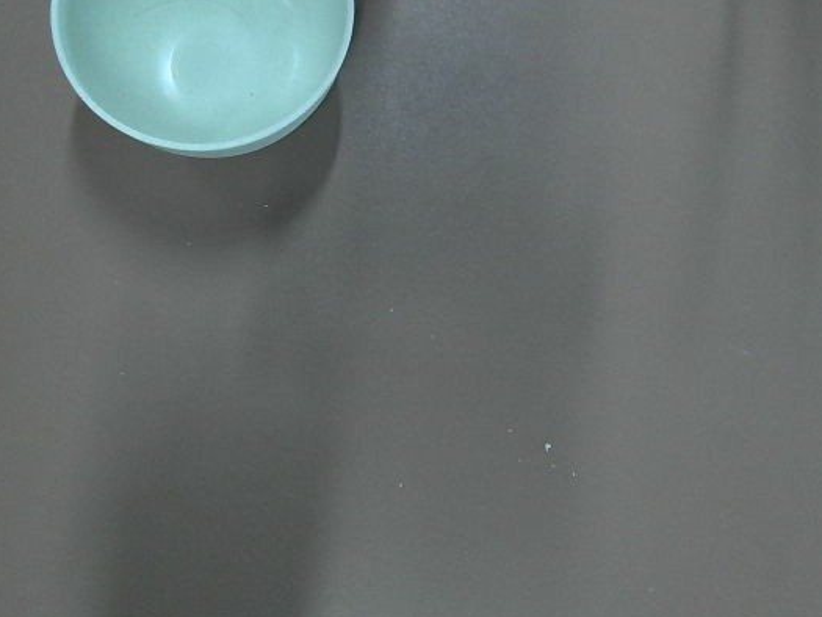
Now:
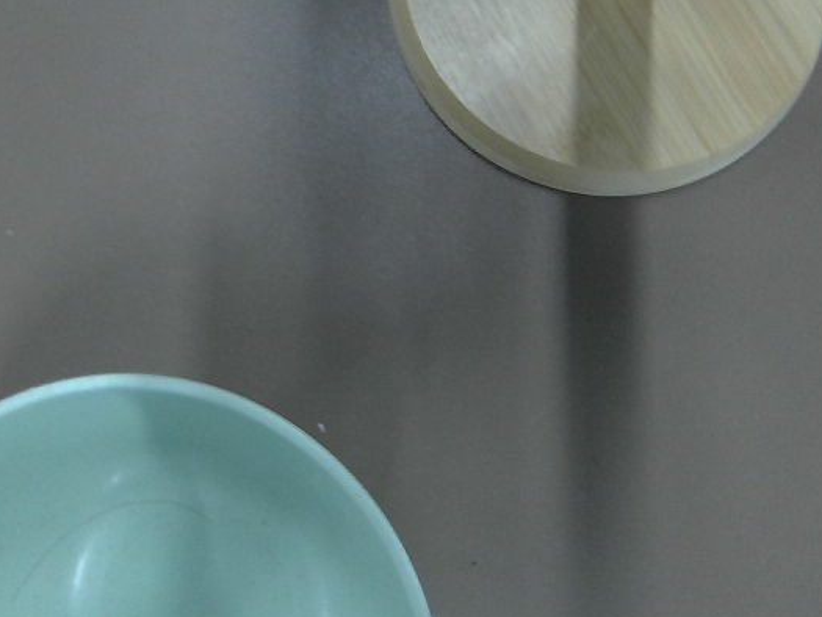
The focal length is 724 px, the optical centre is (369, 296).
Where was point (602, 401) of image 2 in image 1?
out of view
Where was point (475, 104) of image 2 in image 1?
out of view
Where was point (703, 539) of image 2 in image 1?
[424, 36]
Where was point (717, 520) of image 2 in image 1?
[434, 27]
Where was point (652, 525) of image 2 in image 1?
[394, 23]
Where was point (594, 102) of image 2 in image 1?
out of view
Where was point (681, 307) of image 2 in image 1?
out of view
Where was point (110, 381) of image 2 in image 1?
out of view
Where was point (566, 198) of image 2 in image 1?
out of view
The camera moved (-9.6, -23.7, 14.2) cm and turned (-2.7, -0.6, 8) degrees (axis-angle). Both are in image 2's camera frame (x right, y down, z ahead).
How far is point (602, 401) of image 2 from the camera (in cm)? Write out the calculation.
In image 1: out of view, so can't triangulate
Estimated depth: about 23.9 cm
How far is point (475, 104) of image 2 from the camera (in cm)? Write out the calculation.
In image 1: out of view, so can't triangulate
Estimated depth: about 24.0 cm
